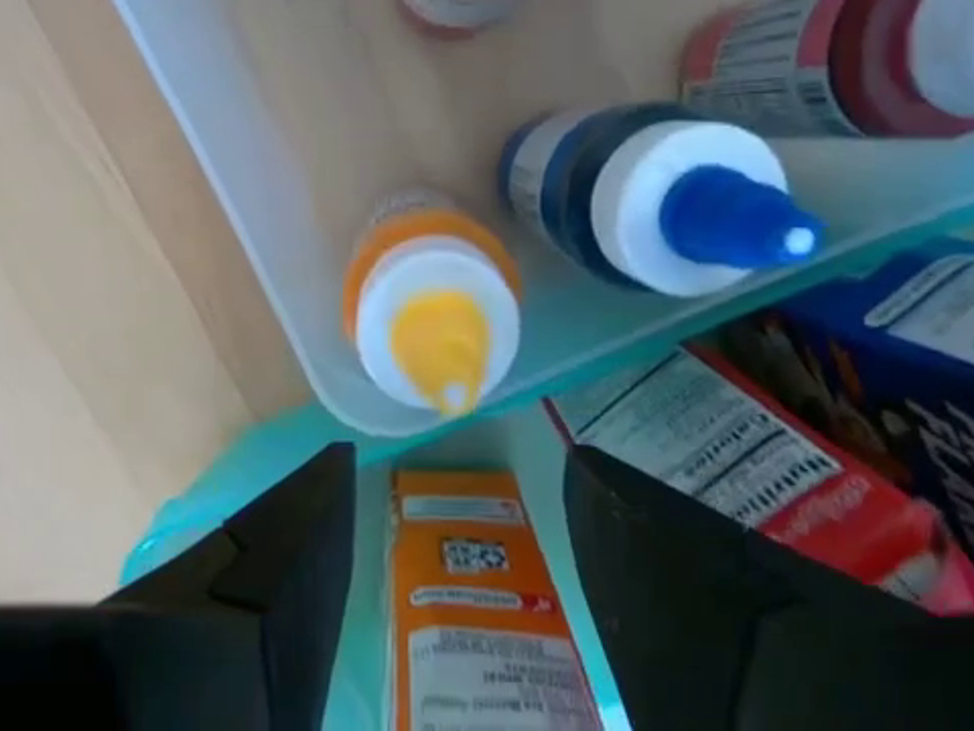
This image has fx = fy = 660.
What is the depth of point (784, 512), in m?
0.104
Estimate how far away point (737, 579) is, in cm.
6.3
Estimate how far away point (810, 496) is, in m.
0.103
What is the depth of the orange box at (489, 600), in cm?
15.0
